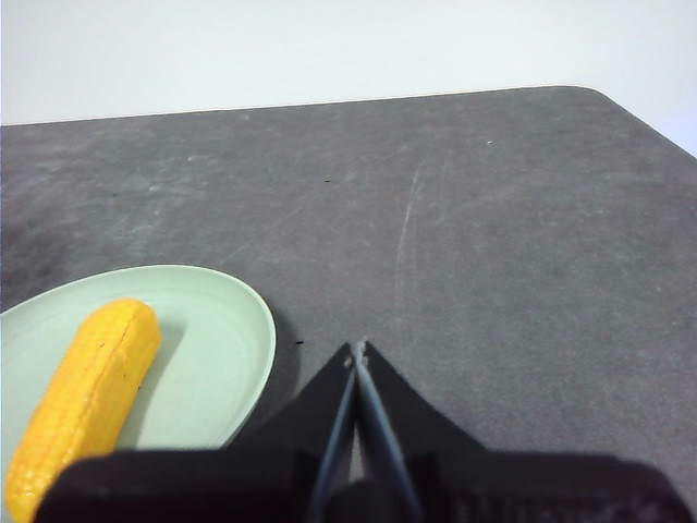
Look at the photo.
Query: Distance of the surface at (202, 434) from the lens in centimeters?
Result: about 25.6 centimeters
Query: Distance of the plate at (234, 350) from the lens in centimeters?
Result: about 30.3 centimeters
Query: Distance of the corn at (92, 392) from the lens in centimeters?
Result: about 23.7 centimeters
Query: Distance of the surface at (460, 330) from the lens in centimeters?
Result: about 31.0 centimeters
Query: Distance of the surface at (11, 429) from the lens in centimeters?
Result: about 26.5 centimeters
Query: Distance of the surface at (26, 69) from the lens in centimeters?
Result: about 72.2 centimeters
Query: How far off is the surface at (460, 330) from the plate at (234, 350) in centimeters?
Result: about 14.1 centimeters
